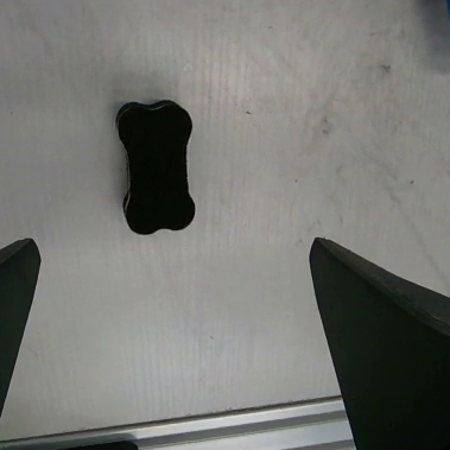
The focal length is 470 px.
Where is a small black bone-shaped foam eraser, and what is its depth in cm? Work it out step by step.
Location: (153, 132)
Edge pixels: (153, 104), (158, 229)
Span in pixels = sqrt((158 - 153)**2 + (229 - 104)**2) = 125 px
Actual span ~ 6.9 cm
Depth = focal length * actual span / span in pixels = 470 * 6.9 / 125 = 25.9 cm
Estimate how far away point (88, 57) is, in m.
0.240
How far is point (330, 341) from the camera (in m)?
0.131
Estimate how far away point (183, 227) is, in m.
0.261
